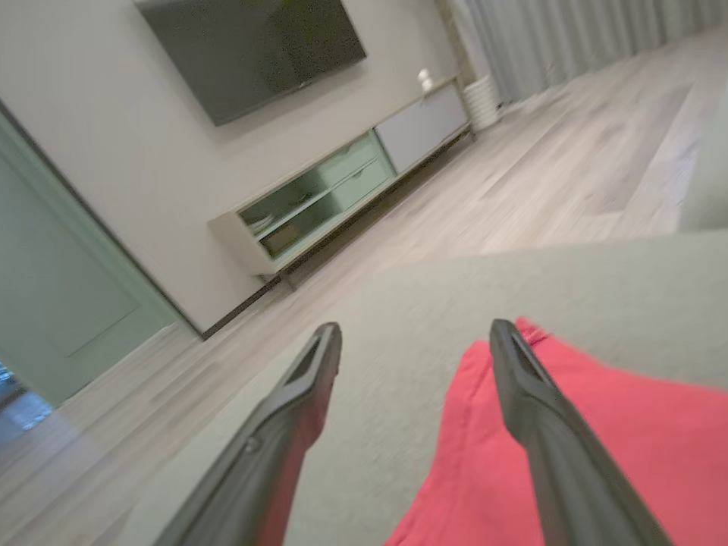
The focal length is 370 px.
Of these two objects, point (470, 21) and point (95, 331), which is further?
point (470, 21)

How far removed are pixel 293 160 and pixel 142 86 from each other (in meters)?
0.80

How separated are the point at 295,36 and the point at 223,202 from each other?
3.553ft

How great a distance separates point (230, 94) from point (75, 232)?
1347 millimetres

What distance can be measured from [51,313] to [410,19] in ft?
10.59

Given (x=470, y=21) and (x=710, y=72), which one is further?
(x=470, y=21)

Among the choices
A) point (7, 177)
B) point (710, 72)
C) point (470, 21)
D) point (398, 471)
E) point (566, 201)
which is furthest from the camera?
point (470, 21)

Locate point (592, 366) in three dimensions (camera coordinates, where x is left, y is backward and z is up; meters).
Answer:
(-0.110, -0.164, -0.045)

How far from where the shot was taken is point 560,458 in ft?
0.19

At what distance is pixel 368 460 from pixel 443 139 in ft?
8.94

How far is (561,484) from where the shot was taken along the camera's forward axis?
0.06 meters

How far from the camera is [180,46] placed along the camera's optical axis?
1992mm

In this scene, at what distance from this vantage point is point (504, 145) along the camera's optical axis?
235.3 cm

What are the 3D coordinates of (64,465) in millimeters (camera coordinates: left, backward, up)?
(1338, -1715, -862)

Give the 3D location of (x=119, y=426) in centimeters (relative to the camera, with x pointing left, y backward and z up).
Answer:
(110.3, -175.3, -69.7)

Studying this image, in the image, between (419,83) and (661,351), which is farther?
(419,83)

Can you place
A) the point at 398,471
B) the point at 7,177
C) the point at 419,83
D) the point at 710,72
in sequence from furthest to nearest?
the point at 419,83 → the point at 7,177 → the point at 710,72 → the point at 398,471

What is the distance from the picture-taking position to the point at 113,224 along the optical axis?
6.268 ft

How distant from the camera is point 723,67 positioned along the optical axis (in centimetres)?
153.9

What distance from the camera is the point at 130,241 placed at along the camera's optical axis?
6.385 ft

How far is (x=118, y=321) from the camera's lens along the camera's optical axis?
2.66m

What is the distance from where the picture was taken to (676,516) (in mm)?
96

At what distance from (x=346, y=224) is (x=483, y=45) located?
232.8cm
